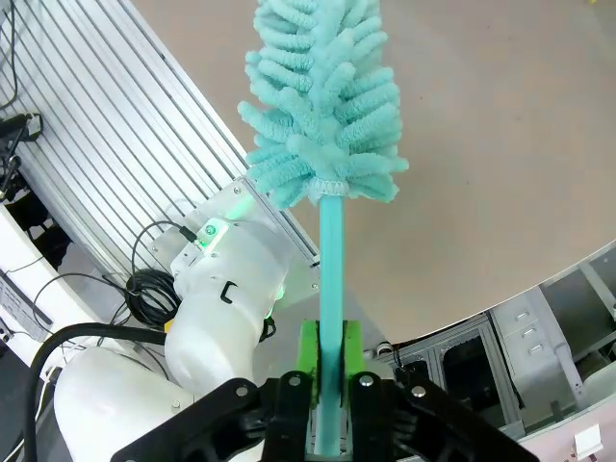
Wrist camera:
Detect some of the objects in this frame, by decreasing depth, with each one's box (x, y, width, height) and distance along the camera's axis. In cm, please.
1. white drawer cabinet: [493, 295, 44, 42]; 130.6 cm
2. white drawer cabinet: [504, 321, 53, 54]; 115.1 cm

